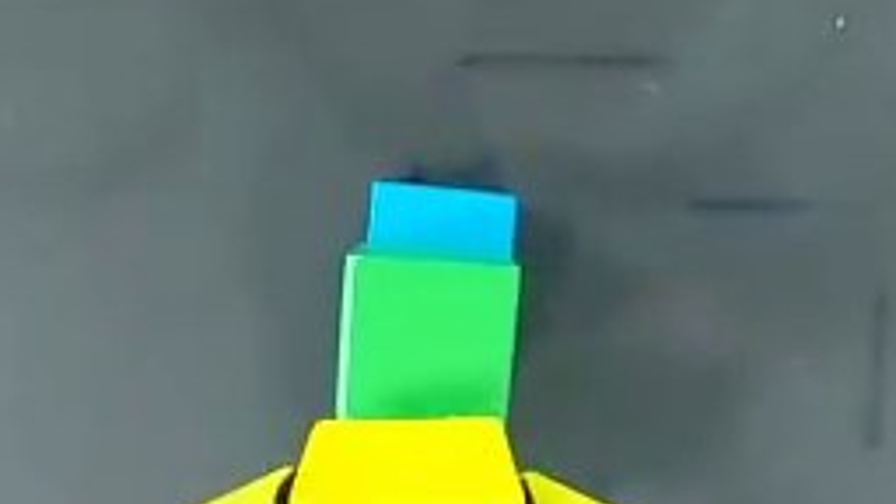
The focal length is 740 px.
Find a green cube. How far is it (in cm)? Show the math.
Position in the image: (425, 351)
Endpoints: (340, 334), (511, 346)
Apparent size = sqrt((511 - 340)**2 + (346 - 334)**2) = 171 px
Physical size ~ 2.9 cm
Distance from the camera = focal length * physical size / apparent size = 740 * 2.9 / 171 = 12.5 cm
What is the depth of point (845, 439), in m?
0.180
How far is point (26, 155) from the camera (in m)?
0.183
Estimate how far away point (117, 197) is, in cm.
18.2
